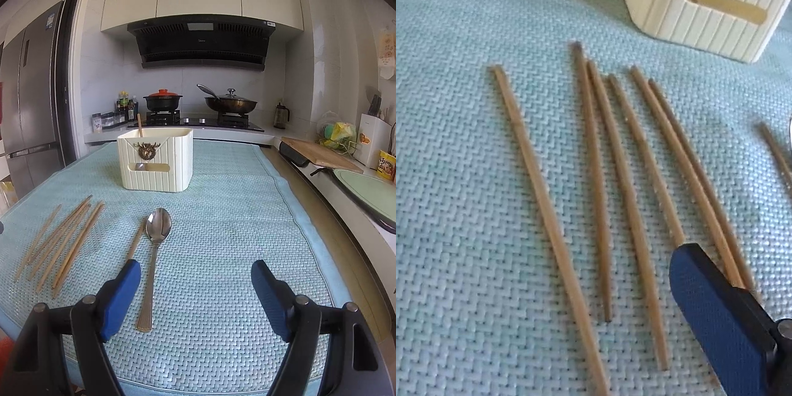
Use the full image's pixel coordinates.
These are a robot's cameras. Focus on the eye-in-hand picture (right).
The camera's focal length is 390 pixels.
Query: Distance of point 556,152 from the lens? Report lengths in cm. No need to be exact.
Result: I'd say 24 centimetres.
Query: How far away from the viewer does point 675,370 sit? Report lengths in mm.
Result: 184 millimetres.
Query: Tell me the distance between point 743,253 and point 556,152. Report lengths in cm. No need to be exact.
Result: About 14 centimetres apart.
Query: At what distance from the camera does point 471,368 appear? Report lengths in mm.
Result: Approximately 156 millimetres.
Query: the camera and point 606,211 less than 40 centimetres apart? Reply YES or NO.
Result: YES
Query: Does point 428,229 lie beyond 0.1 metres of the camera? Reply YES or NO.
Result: YES
